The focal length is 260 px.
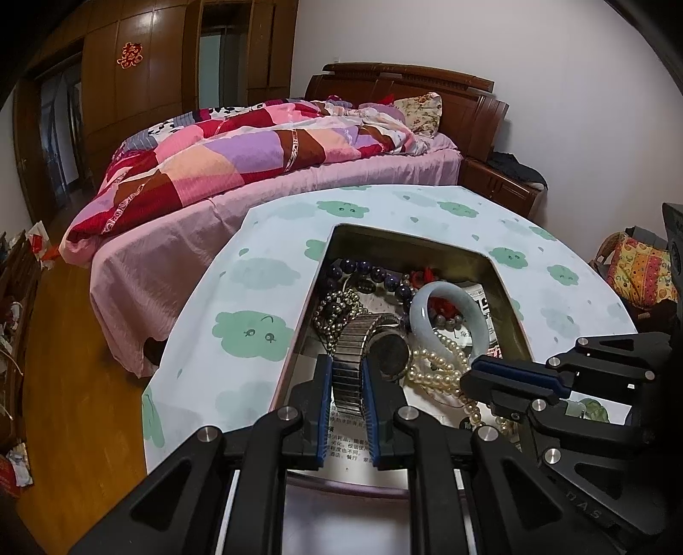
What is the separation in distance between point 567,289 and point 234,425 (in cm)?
39.9

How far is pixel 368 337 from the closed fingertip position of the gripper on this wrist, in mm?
18

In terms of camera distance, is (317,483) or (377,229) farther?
(377,229)

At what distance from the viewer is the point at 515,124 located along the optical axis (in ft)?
3.996

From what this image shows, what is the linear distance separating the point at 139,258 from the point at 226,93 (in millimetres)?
3320

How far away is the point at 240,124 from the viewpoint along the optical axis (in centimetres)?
83.9

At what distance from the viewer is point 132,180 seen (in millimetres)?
558

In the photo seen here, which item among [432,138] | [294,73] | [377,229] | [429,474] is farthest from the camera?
[294,73]

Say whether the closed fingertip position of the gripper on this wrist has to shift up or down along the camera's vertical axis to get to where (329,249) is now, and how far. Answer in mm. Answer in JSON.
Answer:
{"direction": "up", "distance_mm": 69}

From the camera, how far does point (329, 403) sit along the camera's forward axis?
9.1 centimetres

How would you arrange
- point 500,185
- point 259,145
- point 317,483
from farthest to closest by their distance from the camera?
1. point 500,185
2. point 259,145
3. point 317,483

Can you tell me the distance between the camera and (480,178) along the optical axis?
1334mm

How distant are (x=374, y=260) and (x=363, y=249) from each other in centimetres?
1.5

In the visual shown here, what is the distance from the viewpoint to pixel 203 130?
753 mm

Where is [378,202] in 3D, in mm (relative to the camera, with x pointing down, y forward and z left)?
(-128, 346, -47)

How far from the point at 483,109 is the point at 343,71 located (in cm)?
145.9

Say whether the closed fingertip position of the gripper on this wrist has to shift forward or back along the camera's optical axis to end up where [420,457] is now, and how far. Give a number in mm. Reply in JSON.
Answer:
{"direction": "back", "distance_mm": 73}

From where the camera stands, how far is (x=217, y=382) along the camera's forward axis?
14.2 cm

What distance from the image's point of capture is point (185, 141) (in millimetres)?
702

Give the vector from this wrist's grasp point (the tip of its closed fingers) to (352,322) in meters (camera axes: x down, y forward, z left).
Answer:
(-0.019, 0.013, -0.005)

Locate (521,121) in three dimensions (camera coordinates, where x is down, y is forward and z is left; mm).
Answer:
(-1164, 1179, -1189)

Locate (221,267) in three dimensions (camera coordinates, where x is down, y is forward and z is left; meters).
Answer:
(-0.027, 0.235, 0.119)

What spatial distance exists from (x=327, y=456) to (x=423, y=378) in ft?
0.244

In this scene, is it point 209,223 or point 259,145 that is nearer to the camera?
point 209,223

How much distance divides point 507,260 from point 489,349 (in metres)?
0.169

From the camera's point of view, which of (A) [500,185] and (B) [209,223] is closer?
(B) [209,223]

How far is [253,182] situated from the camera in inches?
28.19
